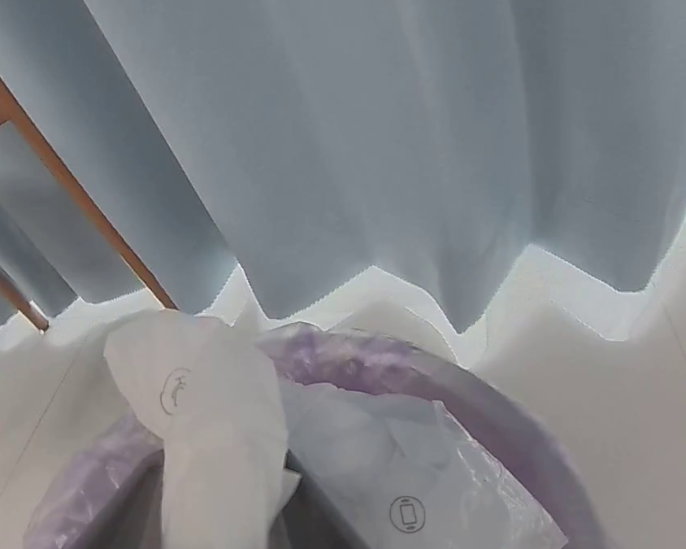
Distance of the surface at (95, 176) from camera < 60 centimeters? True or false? True
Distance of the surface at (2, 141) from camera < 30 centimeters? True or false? False
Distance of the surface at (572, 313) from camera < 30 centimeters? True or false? False
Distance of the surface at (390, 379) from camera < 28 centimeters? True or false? True
